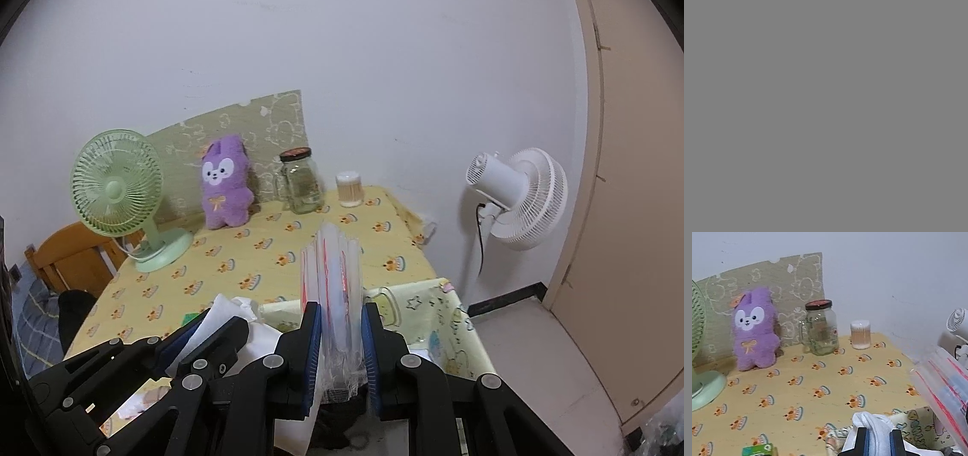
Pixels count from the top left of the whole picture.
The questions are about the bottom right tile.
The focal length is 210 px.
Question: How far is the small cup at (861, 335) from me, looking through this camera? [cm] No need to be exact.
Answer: I'd estimate 57cm.

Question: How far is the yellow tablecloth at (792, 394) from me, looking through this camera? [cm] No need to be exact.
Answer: I'd estimate 43cm.

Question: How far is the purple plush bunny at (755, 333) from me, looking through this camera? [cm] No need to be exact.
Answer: I'd estimate 54cm.

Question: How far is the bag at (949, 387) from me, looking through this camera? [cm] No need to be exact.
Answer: I'd estimate 12cm.

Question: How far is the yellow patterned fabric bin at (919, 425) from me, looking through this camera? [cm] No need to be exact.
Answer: I'd estimate 19cm.

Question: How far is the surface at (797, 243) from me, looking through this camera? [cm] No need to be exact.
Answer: I'd estimate 57cm.

